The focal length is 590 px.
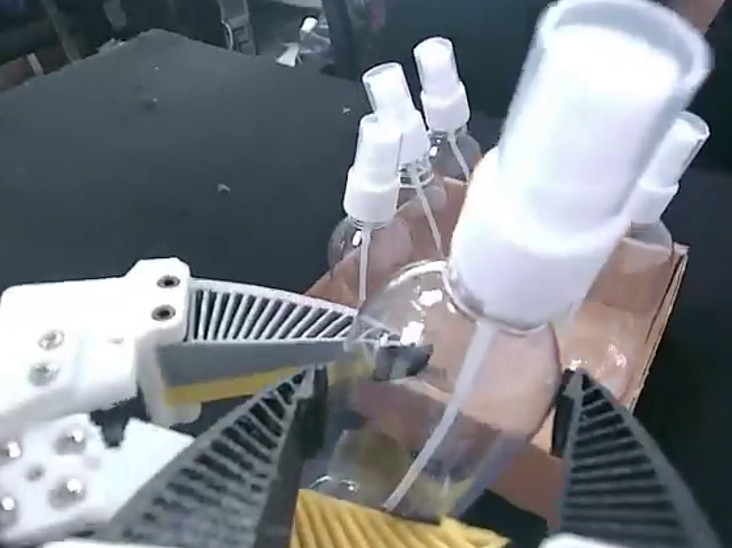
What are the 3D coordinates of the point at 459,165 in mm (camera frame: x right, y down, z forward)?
(53, -61, 333)

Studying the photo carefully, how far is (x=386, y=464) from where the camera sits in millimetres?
121

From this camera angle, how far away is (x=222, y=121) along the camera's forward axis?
501 mm

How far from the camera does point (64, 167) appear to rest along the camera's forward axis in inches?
18.61

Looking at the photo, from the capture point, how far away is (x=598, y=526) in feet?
0.271

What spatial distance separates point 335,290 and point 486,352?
19.3cm

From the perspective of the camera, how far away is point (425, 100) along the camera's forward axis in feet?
0.998

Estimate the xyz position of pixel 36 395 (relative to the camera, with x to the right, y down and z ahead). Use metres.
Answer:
(-0.064, 0.024, 0.118)

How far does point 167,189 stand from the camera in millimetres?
439

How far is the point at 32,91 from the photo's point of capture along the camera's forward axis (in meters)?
0.575

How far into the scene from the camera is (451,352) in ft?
0.342

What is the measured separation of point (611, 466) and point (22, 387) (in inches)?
4.28

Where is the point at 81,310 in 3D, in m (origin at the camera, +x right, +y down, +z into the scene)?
(-0.069, 0.009, 0.146)

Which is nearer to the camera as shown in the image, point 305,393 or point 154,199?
point 305,393

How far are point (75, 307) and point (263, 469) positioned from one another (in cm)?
8.0

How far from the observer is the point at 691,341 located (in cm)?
30.8

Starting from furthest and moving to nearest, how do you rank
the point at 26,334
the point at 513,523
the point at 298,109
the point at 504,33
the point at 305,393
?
the point at 504,33
the point at 298,109
the point at 513,523
the point at 26,334
the point at 305,393

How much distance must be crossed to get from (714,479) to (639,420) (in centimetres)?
3.7

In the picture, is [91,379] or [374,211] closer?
[91,379]

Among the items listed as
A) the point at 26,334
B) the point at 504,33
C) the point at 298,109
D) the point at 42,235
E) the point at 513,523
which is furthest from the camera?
the point at 504,33

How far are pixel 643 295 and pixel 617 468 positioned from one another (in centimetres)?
22.4

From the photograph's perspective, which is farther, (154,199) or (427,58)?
(154,199)

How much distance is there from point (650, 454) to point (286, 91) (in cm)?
48.6
